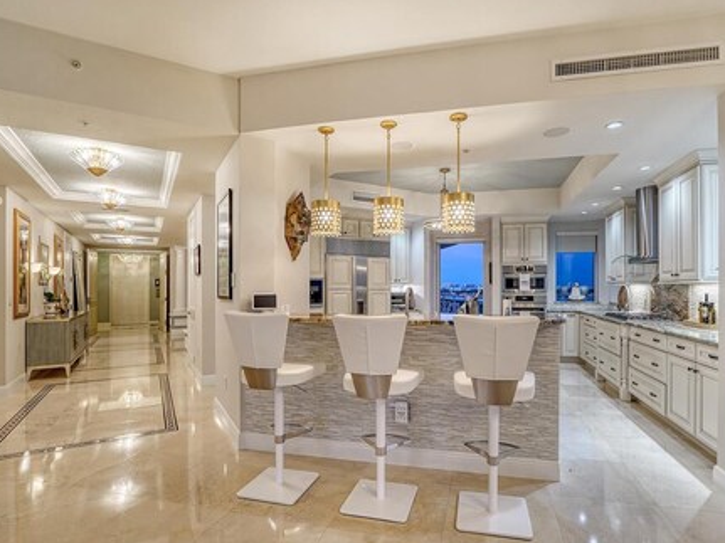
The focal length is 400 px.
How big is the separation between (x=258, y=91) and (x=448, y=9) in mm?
1623

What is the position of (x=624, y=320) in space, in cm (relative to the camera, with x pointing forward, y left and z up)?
(430, -300, -56)

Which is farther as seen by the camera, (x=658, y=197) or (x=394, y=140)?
(x=658, y=197)

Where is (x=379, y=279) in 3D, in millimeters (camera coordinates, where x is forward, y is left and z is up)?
(6460, -310, -145)

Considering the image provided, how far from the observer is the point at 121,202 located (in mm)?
5959

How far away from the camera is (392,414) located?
2997mm

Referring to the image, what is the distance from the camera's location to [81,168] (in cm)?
490

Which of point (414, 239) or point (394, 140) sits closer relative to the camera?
point (394, 140)

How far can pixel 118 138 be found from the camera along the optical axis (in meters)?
3.48

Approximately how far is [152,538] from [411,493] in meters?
1.45

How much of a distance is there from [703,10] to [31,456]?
5.59m

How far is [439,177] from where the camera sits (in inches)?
230

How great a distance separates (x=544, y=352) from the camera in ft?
8.90

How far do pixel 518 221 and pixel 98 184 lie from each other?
20.6ft

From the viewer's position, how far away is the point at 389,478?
2.75m

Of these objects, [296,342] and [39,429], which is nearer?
[296,342]

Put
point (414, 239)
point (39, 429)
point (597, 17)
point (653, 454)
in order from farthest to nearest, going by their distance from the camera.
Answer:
point (414, 239)
point (39, 429)
point (653, 454)
point (597, 17)

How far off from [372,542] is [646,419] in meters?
3.24

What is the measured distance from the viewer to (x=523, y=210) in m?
6.49

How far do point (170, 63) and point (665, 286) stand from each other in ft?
19.0

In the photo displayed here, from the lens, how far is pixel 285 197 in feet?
12.0

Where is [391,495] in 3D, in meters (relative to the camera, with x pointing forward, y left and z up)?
(2.47, -0.19, -1.41)

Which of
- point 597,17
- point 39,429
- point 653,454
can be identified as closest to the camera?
point 597,17
